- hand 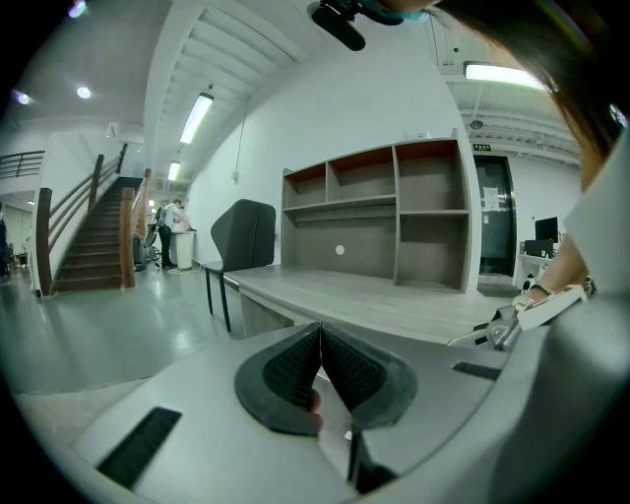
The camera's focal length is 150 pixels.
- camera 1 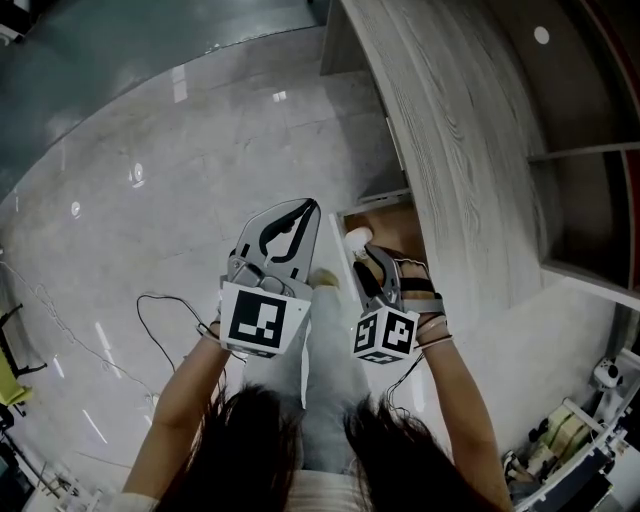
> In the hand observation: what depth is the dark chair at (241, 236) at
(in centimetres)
77.6
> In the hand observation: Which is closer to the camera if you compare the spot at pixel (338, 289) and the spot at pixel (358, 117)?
spot at pixel (338, 289)
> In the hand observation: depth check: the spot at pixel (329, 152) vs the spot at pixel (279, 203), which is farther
spot at pixel (279, 203)
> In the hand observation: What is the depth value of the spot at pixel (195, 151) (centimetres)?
231.3
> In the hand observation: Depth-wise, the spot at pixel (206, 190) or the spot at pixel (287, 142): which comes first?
spot at pixel (287, 142)
